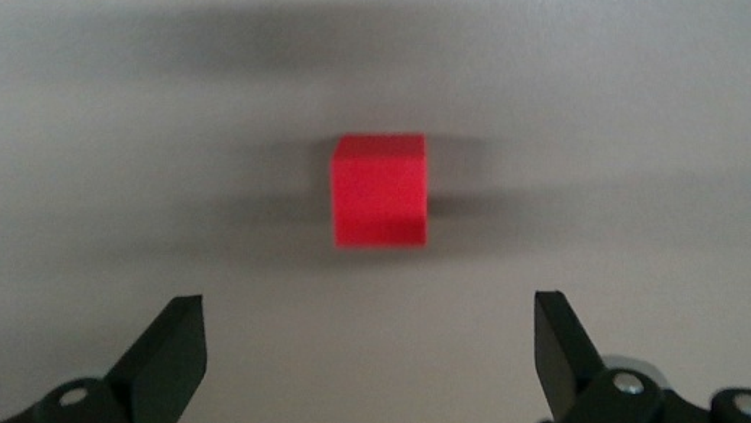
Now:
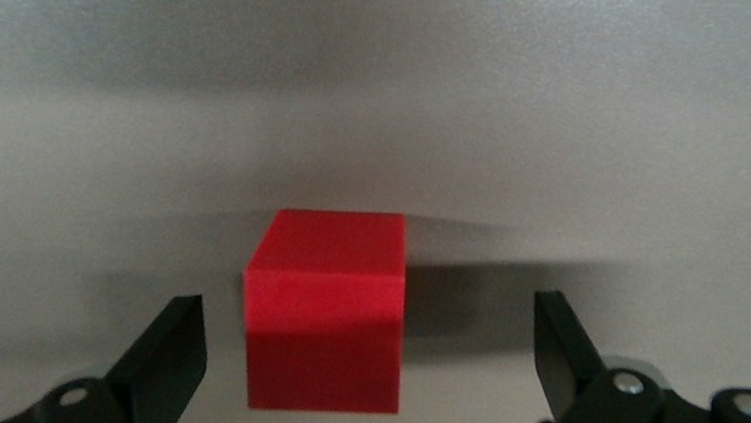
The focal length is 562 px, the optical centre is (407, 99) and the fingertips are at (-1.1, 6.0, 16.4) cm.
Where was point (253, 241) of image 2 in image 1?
[326, 161]
